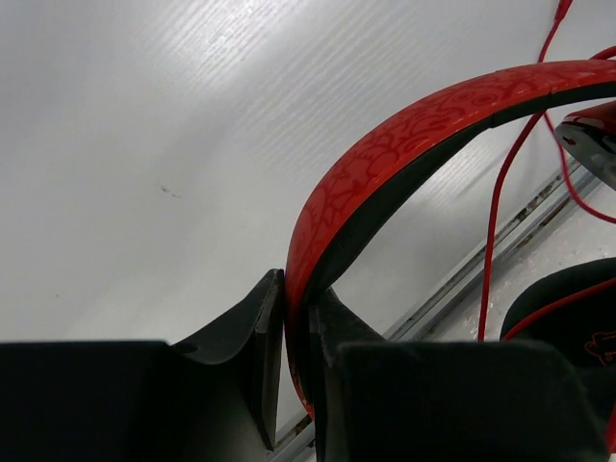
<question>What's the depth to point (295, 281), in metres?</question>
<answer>Looks like 0.110 metres.</answer>
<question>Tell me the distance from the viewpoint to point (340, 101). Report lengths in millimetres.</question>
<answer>Roughly 252 millimetres.</answer>
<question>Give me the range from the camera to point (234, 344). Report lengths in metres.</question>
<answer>Roughly 0.077 metres.</answer>
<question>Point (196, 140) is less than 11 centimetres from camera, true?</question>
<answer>no</answer>
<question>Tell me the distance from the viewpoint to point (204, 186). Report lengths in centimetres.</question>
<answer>Around 25.1 centimetres.</answer>
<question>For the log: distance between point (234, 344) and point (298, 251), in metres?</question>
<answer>Approximately 0.043 metres.</answer>
